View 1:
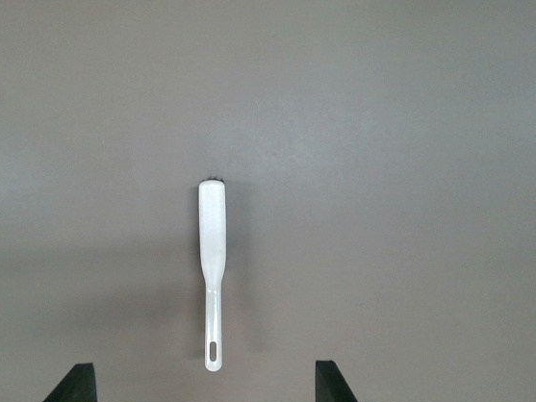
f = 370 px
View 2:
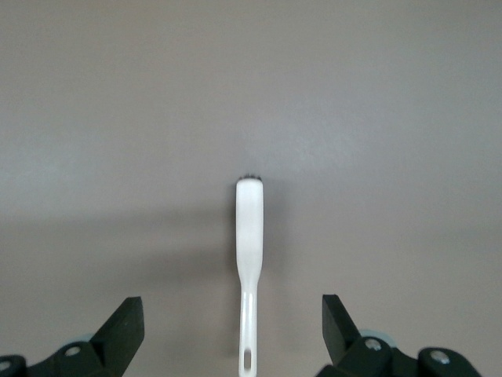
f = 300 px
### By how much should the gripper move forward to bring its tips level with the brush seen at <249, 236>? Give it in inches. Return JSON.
{"value_in": 10.5}

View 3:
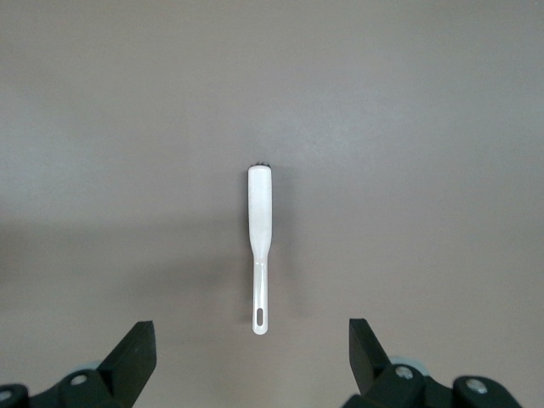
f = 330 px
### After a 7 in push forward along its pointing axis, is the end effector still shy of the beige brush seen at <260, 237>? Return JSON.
{"value": true}

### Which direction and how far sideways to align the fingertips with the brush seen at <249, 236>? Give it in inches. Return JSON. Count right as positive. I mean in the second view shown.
{"right_in": 0.3}

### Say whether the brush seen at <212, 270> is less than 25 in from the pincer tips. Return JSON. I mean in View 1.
{"value": true}

